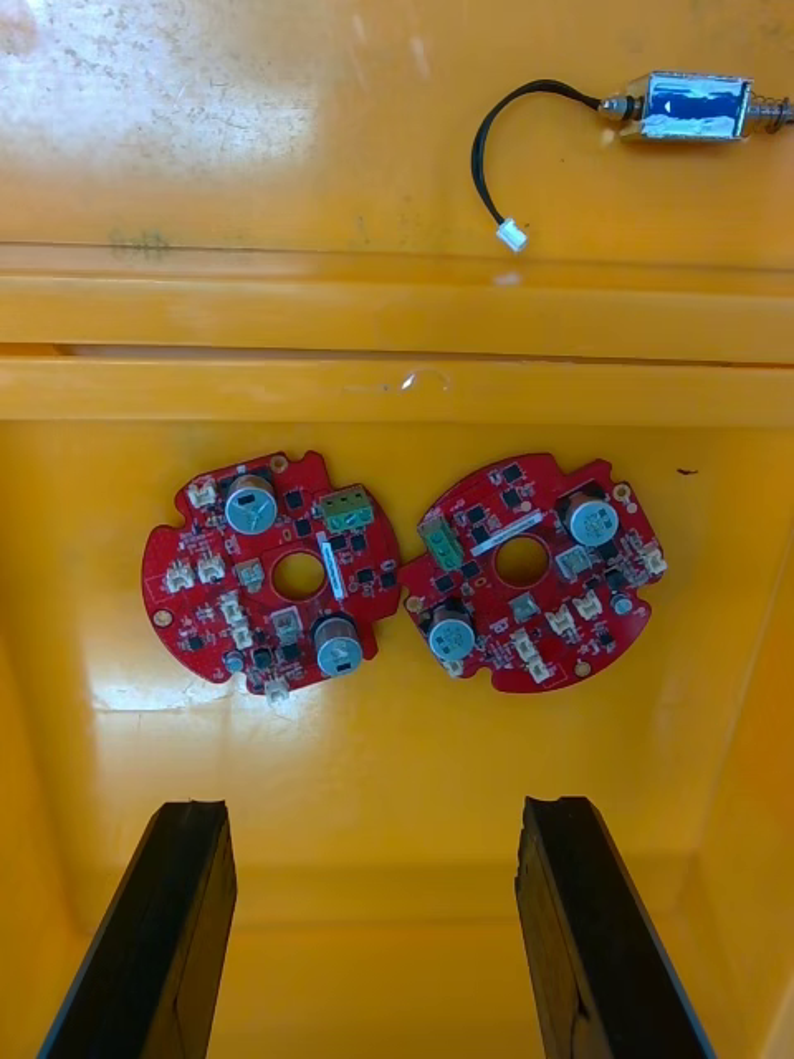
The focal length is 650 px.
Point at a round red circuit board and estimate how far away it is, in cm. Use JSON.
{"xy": [596, 541], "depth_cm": 21.6}
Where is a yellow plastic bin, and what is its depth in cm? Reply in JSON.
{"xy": [182, 240], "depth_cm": 19.7}
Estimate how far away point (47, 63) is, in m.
0.178
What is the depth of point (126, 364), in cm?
14.8
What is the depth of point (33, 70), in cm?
17.9
